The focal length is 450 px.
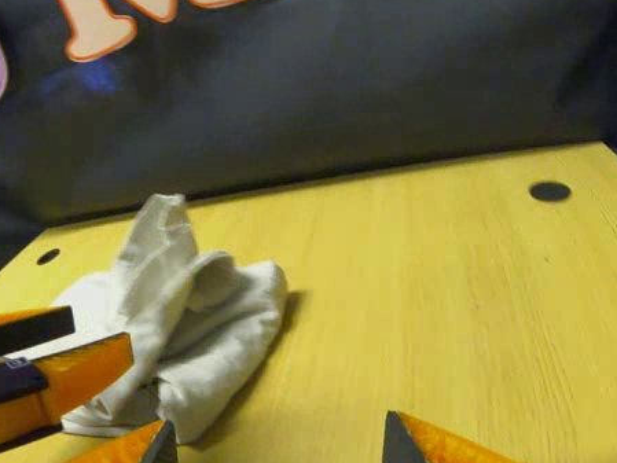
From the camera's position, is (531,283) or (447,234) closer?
(531,283)

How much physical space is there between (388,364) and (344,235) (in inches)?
8.79

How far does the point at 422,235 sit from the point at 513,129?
0.250 meters

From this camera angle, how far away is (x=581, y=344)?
0.297m

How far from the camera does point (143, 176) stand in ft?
2.238

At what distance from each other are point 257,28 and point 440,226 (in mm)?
376

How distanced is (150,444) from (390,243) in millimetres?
403

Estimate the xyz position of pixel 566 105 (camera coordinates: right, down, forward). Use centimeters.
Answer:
(37.5, -20.7, 53.5)

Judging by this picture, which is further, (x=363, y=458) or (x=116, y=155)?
(x=116, y=155)

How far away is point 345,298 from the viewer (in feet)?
1.420

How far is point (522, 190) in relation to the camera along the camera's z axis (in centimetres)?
50.9

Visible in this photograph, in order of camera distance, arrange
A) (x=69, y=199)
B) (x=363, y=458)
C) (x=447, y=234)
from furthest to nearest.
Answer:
(x=69, y=199) > (x=447, y=234) > (x=363, y=458)

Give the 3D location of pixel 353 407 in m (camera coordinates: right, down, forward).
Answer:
(0.037, 0.153, 0.314)

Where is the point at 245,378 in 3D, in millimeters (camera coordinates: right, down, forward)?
(-52, 141, 352)

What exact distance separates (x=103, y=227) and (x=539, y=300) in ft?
2.408

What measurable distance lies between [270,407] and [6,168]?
679mm

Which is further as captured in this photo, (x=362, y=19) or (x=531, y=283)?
(x=362, y=19)

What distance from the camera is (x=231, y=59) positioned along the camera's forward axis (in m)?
0.564

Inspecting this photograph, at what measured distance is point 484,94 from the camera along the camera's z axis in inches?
21.38

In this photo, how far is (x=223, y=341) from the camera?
1.178ft

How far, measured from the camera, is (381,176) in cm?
64.1

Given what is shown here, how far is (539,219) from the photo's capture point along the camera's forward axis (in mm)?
450

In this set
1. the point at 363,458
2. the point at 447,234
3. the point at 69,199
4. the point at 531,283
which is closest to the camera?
the point at 363,458
